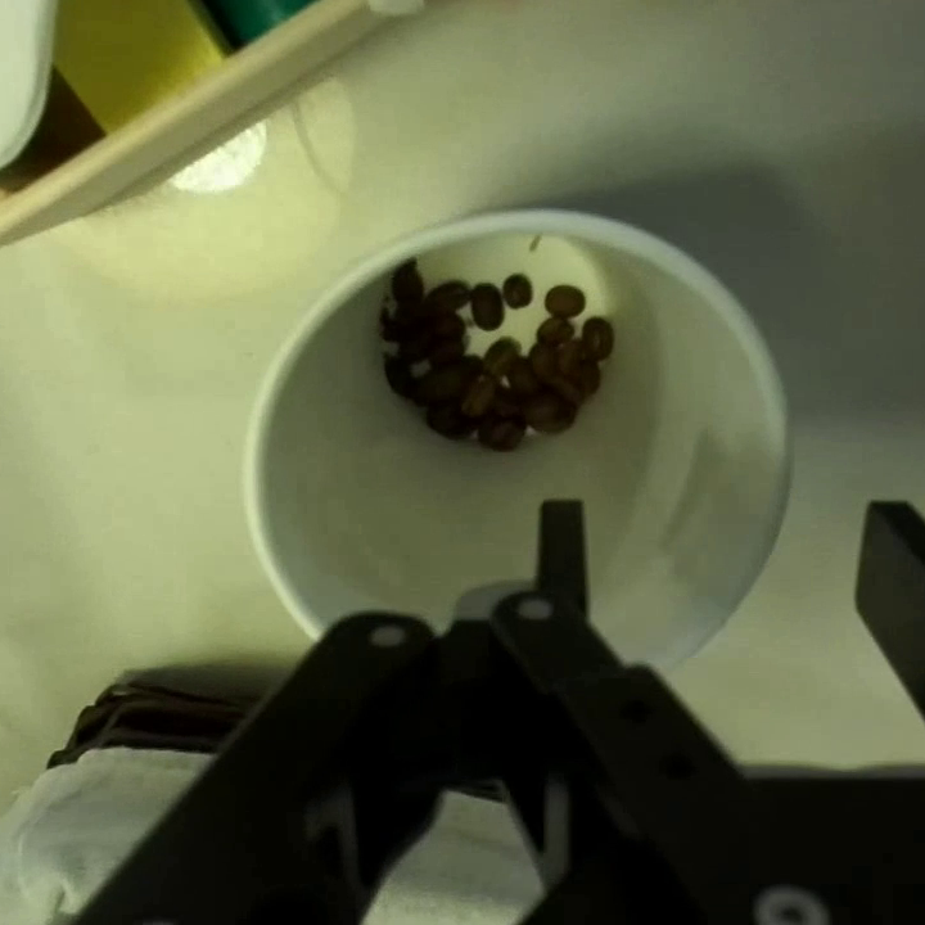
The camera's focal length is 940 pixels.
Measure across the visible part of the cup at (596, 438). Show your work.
Actual size: about 8.9 cm
Edge pixels: (256, 407), (792, 456)
Size in pixels = sqrt((792 - 256)^2 + (456 - 407)^2) = 538 px
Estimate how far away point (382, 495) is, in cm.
20.9
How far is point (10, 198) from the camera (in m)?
0.177
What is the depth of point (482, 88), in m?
0.234
